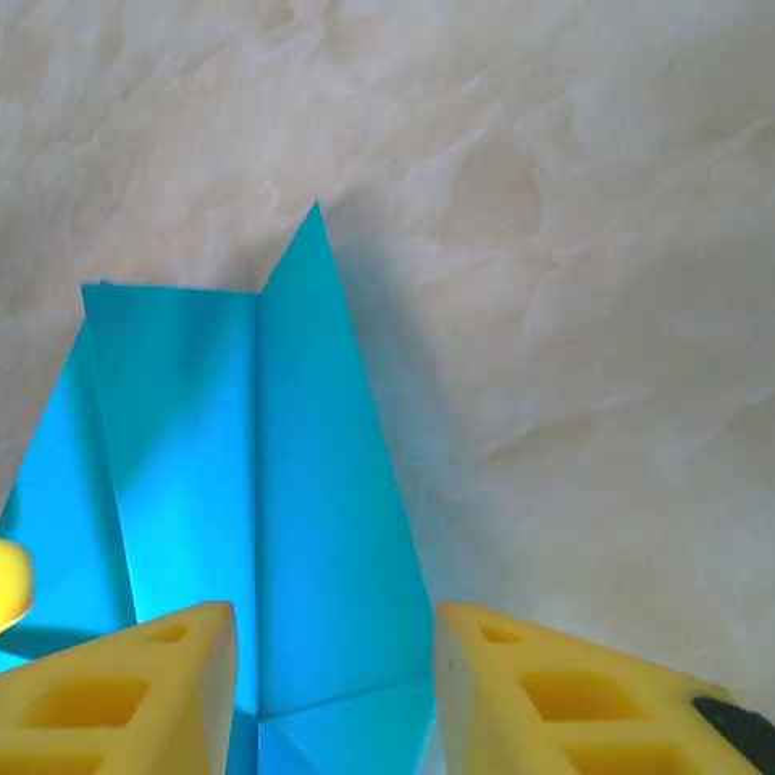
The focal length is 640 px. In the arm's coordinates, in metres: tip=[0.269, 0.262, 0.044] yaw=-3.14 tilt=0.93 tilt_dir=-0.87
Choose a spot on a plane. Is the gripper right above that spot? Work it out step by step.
Plane: pixel (286, 470)
Spot straight below the gripper: (434, 615)
Gap right in the image ≈ -0.035 m
Gap up in the image ≈ 0.028 m
Image right, in the arm's axes = (cos(yaw), sin(yaw)) = (cos(-3.14), sin(-3.14)) = (-1.000, -0.002)
Image up, in the arm's axes = (-sin(yaw), cos(yaw)) = (0.002, -1.000)
Move = gap right × image right + gap up × image up = -0.035 × (-1.000, -0.002) + 0.028 × (0.002, -1.000) = (0.035, -0.028) m
Target = tip + move = (0.269, 0.262) + (0.035, -0.028) = (0.304, 0.234) m
Length of the move = √(0.035² + (-0.028)²) = 0.045 m
Lined up (within 0.02 m)? 0.045 ≥ 0.02, so no
